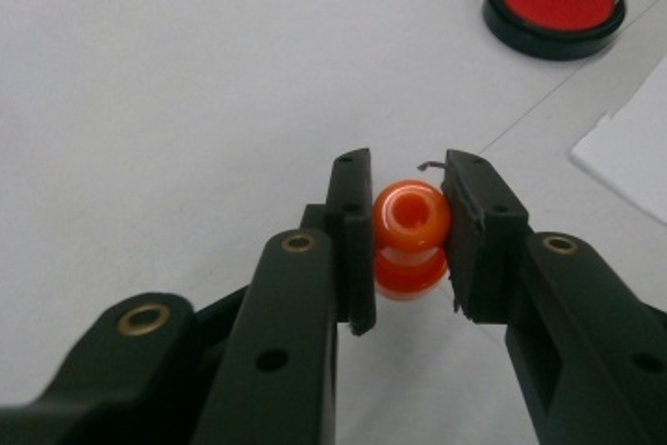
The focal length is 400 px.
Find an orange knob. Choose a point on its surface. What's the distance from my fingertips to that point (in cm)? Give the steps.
Where the fingertips would meet: at (397, 205), depth ≈ 10.8 cm
Orange knob: at (410, 216), depth ≈ 10.6 cm
Forward = object depth − fingertip depth = 10.6 − 10.8 = -0.2 cm
Right of the fingertips ≈ 0.3 cm
Down from the fingertips ≈ 0.3 cm
Distance = √(forward² + right² + down²) = √((-0.2)² + 0.3² + 0.3²) = 0.5 cm
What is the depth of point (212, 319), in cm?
7.2
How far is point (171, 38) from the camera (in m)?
0.201
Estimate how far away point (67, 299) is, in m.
0.139
